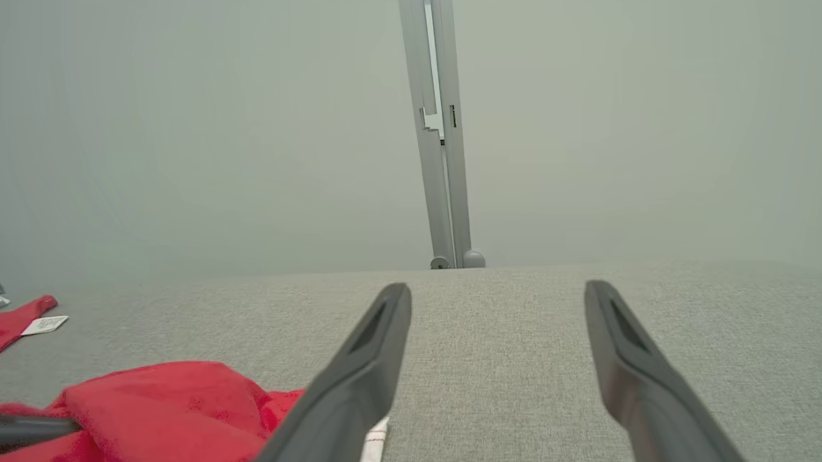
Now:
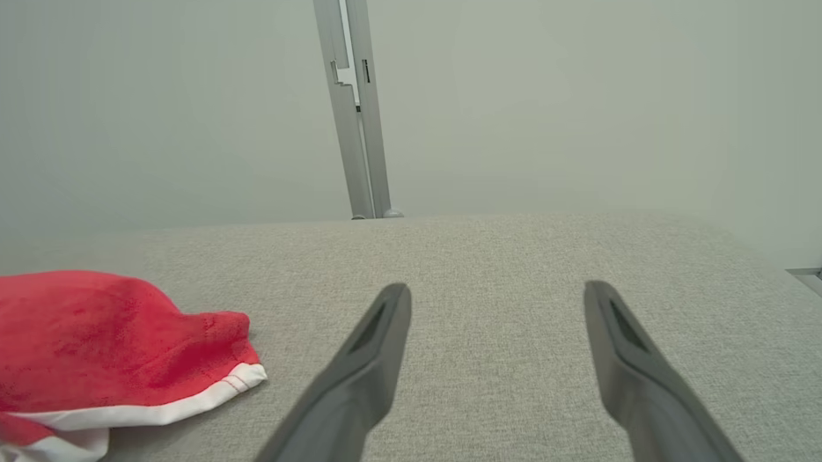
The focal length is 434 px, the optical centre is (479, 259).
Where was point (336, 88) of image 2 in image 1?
[423, 134]
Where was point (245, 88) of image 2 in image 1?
[337, 136]
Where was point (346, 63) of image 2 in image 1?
[433, 109]
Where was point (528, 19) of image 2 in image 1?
[620, 59]
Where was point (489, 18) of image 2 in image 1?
[579, 60]
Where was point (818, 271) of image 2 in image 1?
out of view
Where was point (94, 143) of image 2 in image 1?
[199, 188]
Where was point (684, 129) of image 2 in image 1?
[792, 167]
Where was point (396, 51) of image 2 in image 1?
[483, 96]
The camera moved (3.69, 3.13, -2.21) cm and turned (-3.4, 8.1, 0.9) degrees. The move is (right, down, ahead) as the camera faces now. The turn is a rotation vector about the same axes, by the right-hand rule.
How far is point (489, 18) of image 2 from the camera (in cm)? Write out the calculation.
Match in image 1: (579, 60)
Lens distortion: small
Corrected for the turn = (579, 60) rotated by (3.4, -8.1, -0.9) degrees = (515, 32)
Disparity in x = 515 - 489 = 26 px
Pixels from centre = 515 - 479 = 36 px
Depth = (focal length × move right - pixels from centre × move ahead) / disparity = (434 × 3.69 - 36 × (-2.21)) / 26 = (1601.46 - (-79.56)) / 26 = 1681.02 / 26 = 64.7 cm
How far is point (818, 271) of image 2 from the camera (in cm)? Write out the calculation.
Match in image 1: out of view, so can't triangulate
Depth by eye ≈ 93.9 cm
